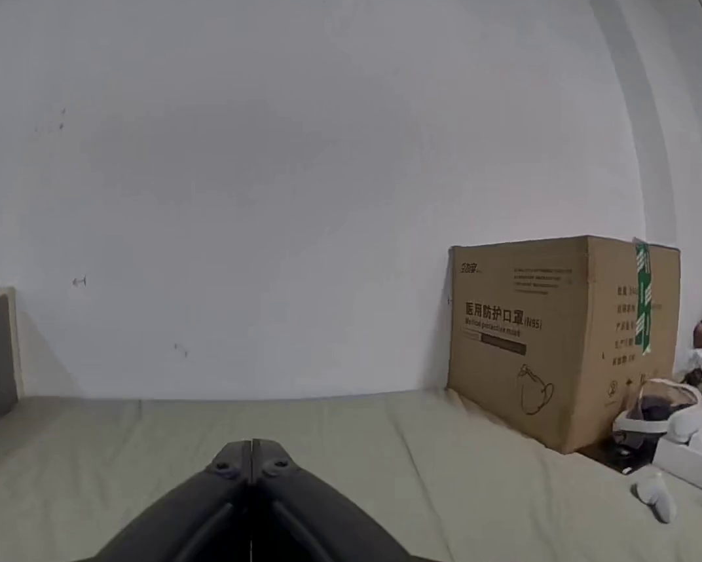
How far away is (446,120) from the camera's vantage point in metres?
1.332

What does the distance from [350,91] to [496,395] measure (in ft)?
3.571

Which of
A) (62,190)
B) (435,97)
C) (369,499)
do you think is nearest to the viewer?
(369,499)

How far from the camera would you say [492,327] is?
1105mm

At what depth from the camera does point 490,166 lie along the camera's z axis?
4.573 ft

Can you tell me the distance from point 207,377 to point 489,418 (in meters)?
0.865

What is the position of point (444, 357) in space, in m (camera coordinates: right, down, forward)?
(0.350, 0.274, 1.340)

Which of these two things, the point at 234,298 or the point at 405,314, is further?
the point at 405,314

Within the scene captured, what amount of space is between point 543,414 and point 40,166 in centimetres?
167.1

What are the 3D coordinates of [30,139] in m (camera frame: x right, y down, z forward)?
(-1.046, -0.510, 0.869)

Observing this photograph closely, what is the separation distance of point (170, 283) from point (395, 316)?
74.8 centimetres

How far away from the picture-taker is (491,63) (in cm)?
141.2

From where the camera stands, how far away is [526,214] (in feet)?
4.769

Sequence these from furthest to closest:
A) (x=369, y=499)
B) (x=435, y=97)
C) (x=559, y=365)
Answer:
(x=435, y=97) > (x=559, y=365) > (x=369, y=499)

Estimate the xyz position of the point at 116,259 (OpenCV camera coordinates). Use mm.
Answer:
(-715, -71, 986)

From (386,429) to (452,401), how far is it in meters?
0.323

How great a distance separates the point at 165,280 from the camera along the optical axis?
1037 millimetres

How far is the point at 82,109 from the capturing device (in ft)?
3.047

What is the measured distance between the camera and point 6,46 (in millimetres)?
798

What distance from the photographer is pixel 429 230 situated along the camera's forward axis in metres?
1.309

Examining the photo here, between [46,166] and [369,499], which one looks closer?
[369,499]

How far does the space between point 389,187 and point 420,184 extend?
0.401 ft

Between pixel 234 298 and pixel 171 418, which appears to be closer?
pixel 171 418
